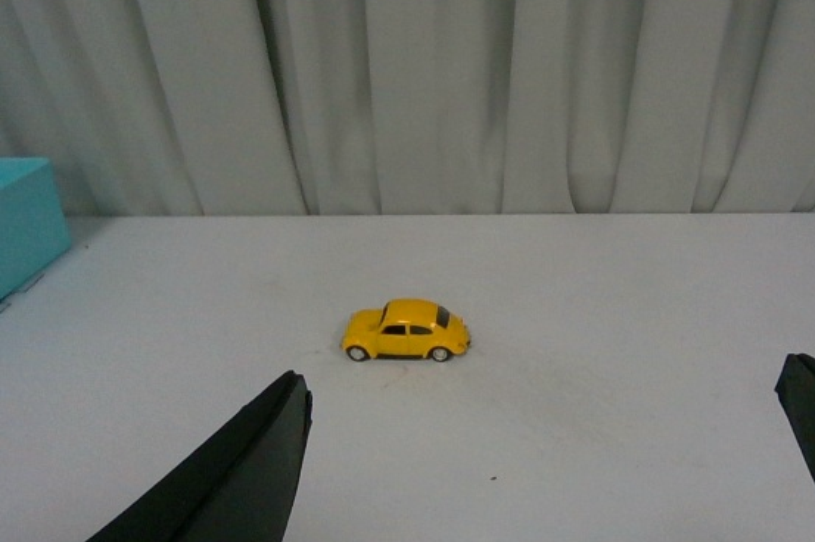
Q1. Please say if the yellow beetle toy is on the left or right of the tool.
A1. left

Q2. How much more must the gripper move forward for its fingers to be level with the yellow beetle toy, in mm? Digits only.
A2. 285

